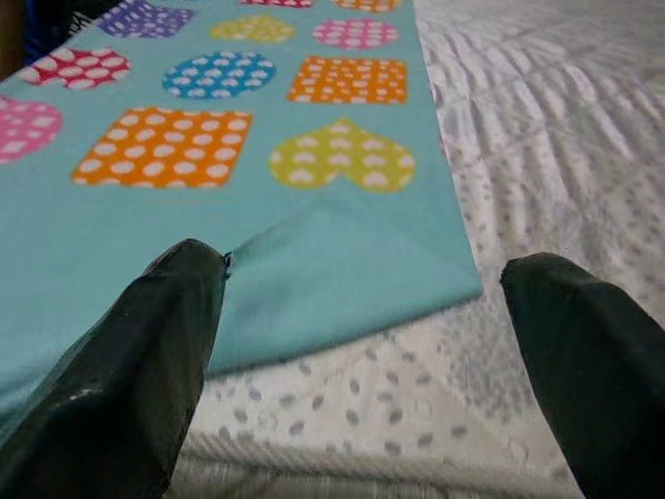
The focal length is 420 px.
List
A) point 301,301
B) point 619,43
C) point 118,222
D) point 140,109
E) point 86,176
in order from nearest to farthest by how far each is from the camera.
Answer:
point 301,301 < point 118,222 < point 86,176 < point 140,109 < point 619,43

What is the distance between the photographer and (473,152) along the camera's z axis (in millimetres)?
394

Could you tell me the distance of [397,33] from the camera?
0.63 metres

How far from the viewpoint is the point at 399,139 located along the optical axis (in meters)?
0.40

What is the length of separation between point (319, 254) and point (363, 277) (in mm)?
34

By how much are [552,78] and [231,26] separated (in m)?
0.46

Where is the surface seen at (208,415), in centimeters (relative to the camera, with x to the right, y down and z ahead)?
(-6.1, 8.4, 20.9)

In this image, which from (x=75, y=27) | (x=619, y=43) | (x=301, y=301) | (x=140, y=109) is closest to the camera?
(x=301, y=301)

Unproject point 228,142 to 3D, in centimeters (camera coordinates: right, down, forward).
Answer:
(-9.8, -9.6, 39.6)

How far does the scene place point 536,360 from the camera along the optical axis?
0.287ft

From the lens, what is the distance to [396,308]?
9.96 inches

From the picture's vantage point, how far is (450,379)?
225 millimetres

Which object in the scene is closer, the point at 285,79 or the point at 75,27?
the point at 285,79

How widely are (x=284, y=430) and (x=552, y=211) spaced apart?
261mm

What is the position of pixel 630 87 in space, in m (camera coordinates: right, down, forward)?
(0.352, -0.187, 0.503)

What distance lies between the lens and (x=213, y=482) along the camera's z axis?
198mm

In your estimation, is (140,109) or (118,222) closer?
(118,222)

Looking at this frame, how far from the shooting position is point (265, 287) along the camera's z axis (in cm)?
25.5

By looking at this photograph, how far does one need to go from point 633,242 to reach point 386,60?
0.37 metres

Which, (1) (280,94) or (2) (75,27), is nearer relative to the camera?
(1) (280,94)

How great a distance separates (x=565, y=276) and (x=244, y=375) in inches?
7.10

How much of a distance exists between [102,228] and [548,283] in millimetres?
303

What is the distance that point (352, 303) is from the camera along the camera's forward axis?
254 millimetres
